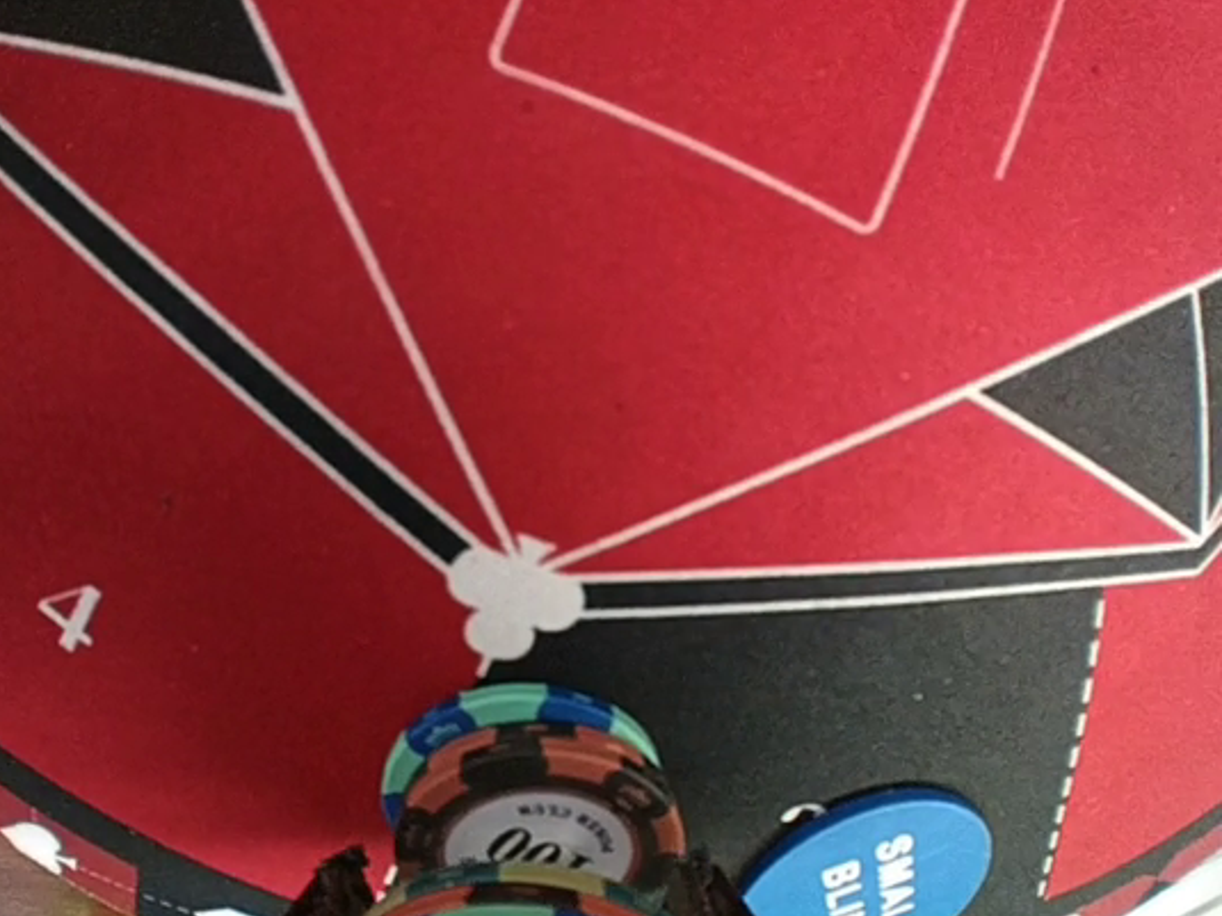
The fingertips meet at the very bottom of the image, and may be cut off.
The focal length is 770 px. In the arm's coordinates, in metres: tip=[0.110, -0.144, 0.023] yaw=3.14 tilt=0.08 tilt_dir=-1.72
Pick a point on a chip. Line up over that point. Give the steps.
Chip: pixel (533, 798)
Spot straight below the gripper: (519, 823)
Offset right in the image ≈ 0.002 m
Offset up in the image ≈ 0.016 m
Image right, in the arm's axes = (cos(yaw), sin(yaw)) = (cos(3.14), sin(3.14)) = (-1.000, 0.002)
Image up, in the arm's axes = (-sin(yaw), cos(yaw)) = (-0.002, -1.000)
Move = offset right × image right + offset up × image up = 0.002 × (-1.000, 0.002) + 0.016 × (-0.002, -1.000) = (-0.002, -0.016) m
New position = tip + move = (0.110, -0.144) + (-0.002, -0.016) = (0.108, -0.160) m
Length of the move = √((-0.002)² + (-0.016)²) = 0.016 m
Lined up to begin with (within 0.02 m)? 0.016 < 0.02, so yes
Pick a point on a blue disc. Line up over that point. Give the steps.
Blue disc: pixel (880, 873)
Spot straight below the gripper: (519, 823)
Offset right in the image ≈ 0.061 m
Offset up in the image ≈ -0.014 m
Image right, in the arm's axes = (cos(yaw), sin(yaw)) = (cos(3.14), sin(3.14)) = (-1.000, 0.002)
Image up, in the arm's axes = (-sin(yaw), cos(yaw)) = (-0.002, -1.000)
Move = offset right × image right + offset up × image up = 0.061 × (-1.000, 0.002) + (-0.014) × (-0.002, -1.000) = (-0.061, 0.014) m
New position = tip + move = (0.110, -0.144) + (-0.061, 0.014) = (0.049, -0.130) m
Length of the move = √((-0.061)² + 0.014²) = 0.063 m
Lined up to begin with (within 0.02 m)? 0.063 ≥ 0.02, so no
